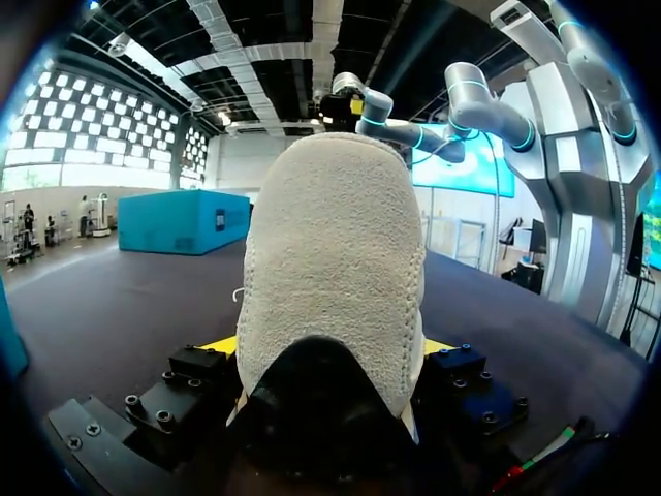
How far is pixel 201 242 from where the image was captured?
0.41 m

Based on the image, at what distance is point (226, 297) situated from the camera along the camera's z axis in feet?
0.76

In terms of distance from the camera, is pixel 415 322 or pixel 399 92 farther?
pixel 399 92

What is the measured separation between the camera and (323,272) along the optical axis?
0.06 m

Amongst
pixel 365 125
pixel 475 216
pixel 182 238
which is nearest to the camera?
pixel 182 238

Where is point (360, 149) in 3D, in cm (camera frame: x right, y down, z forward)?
(1.1, -3.6, 6.9)

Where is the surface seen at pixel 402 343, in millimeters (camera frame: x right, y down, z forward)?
(22, 27, 59)

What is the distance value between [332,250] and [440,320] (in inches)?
7.65

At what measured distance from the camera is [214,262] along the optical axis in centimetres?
36.8

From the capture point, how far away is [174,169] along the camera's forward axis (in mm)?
5337

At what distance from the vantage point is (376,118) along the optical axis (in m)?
0.61

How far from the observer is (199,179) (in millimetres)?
6522

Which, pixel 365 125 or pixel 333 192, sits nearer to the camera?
pixel 333 192

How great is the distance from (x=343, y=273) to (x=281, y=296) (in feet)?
0.06

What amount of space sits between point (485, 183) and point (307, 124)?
6351mm

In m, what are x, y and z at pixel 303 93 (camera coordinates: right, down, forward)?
(-0.748, -4.618, 5.071)

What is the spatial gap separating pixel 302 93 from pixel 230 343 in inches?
268.92

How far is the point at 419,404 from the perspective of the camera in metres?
0.06

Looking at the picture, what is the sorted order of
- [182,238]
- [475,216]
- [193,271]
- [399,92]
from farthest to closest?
[399,92], [475,216], [182,238], [193,271]

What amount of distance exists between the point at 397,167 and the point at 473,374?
0.08m

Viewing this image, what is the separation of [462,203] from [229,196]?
3.57m

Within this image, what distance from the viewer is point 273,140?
22.006 feet
